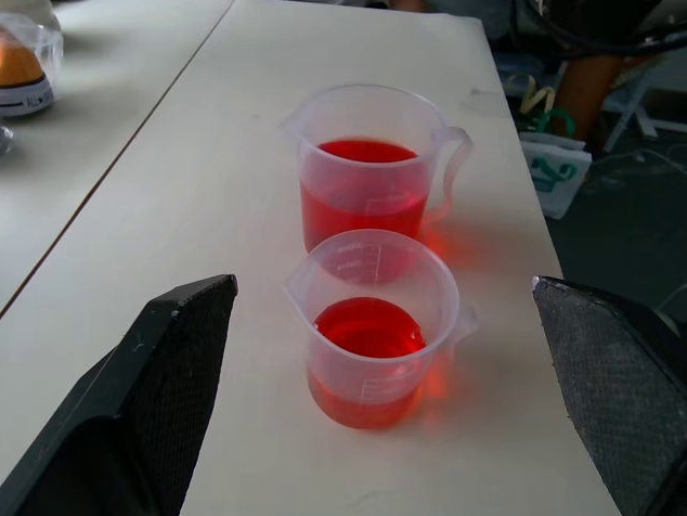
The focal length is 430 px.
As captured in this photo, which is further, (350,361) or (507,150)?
(507,150)

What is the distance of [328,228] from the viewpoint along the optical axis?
10.26 inches

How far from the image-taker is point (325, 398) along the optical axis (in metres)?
0.21

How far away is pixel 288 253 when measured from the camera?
1.007 feet

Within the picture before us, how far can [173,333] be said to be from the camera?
0.07 metres

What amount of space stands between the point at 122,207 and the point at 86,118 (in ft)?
0.48

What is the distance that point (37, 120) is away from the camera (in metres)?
0.40

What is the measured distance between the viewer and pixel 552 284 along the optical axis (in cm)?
9.2

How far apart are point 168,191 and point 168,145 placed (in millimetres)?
66

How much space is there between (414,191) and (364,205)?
33mm

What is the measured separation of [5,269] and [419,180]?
27.6 cm

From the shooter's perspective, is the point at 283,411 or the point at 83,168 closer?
the point at 283,411

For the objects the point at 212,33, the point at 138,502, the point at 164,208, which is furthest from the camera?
the point at 212,33

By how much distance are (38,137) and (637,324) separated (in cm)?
47.0

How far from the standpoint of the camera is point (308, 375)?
0.23 m

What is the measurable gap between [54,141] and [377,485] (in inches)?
15.51

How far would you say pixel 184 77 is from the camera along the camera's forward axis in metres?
0.48

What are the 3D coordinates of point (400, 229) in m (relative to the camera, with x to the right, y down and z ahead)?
(0.036, -0.018, 0.270)

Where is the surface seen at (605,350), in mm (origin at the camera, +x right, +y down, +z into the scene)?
(45, 16, 73)

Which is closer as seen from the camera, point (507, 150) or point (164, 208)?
point (164, 208)

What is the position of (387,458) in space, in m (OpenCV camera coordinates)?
(0.022, 0.100, 0.212)

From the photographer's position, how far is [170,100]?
0.44 m

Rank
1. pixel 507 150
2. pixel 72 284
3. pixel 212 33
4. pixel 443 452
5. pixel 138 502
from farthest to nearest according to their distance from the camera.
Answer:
1. pixel 212 33
2. pixel 507 150
3. pixel 72 284
4. pixel 443 452
5. pixel 138 502
